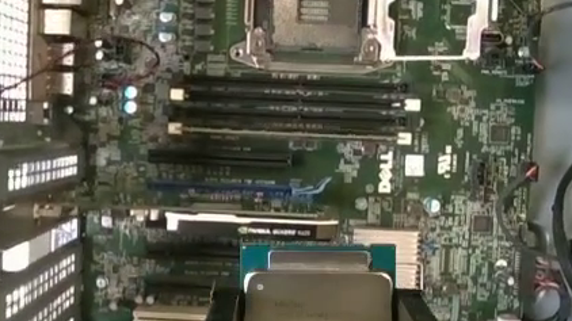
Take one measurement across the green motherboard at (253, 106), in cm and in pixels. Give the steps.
True size ≈ 27.9 cm
Edge pixels: (90, 103), (532, 113)
Apparent size = sqrt((532 - 90)^2 + (113 - 103)^2) = 442 px
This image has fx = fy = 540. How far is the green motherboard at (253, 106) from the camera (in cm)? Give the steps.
Depth = focal length * true size / apparent size = 540 * 27.9 / 442 = 34.1 cm
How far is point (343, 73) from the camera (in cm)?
33.8
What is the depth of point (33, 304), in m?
0.28
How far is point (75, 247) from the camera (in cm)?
33.5
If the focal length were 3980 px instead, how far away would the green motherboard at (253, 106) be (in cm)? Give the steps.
Depth = focal length * true size / apparent size = 3980 * 27.9 / 442 = 251.2 cm
